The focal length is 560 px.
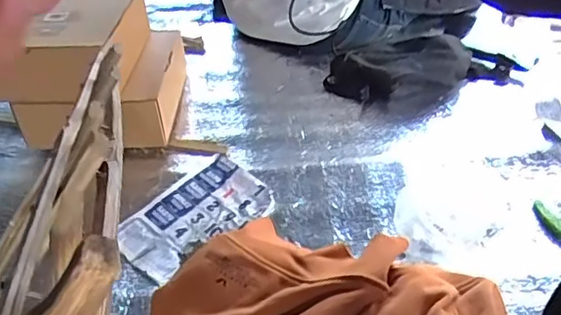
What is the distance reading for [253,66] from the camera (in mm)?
1183

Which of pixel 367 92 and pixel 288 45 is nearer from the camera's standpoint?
pixel 367 92

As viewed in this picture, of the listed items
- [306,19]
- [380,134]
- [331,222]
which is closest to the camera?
[331,222]

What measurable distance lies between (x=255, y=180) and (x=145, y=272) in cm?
23.2

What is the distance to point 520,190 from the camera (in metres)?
0.877

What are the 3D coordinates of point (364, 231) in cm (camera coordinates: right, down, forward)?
(12.5, 11.0, 84.0)

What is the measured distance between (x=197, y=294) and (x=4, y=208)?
1.605ft

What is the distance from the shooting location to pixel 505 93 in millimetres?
1072

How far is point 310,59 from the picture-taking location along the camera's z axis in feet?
3.864

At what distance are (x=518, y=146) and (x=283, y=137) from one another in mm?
402

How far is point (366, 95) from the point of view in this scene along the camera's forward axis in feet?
3.479

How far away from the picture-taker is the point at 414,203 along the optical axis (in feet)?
2.745

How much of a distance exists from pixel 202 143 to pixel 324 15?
365 mm

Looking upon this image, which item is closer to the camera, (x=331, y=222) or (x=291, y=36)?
(x=331, y=222)

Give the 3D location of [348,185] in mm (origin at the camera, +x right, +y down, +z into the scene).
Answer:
(109, 45, 900)

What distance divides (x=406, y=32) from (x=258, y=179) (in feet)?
1.831

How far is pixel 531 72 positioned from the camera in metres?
1.082

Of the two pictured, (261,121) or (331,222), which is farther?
(261,121)

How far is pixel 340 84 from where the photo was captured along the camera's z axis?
112.3 cm

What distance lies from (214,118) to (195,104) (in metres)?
0.057

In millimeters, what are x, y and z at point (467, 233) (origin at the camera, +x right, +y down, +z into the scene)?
(266, 109, 804)

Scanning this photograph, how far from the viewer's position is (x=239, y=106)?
1101 mm

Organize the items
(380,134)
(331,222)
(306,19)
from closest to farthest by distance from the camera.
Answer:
(331,222)
(380,134)
(306,19)
